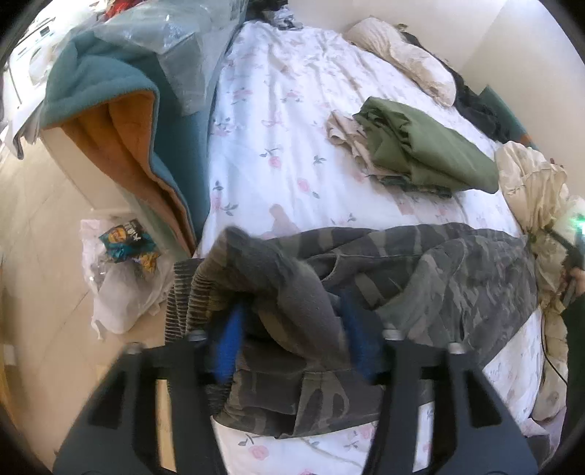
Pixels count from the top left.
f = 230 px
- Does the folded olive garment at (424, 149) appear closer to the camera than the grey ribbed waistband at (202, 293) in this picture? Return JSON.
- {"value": false}
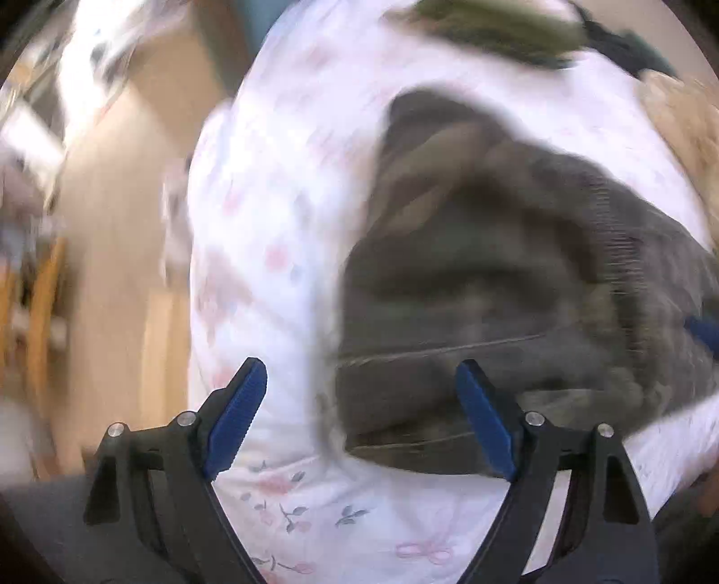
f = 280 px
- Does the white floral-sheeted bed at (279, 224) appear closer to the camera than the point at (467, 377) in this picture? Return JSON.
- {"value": false}
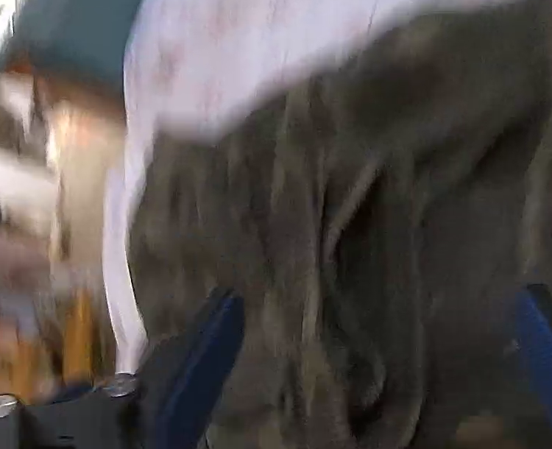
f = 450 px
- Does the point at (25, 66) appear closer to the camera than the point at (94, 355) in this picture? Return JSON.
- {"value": true}
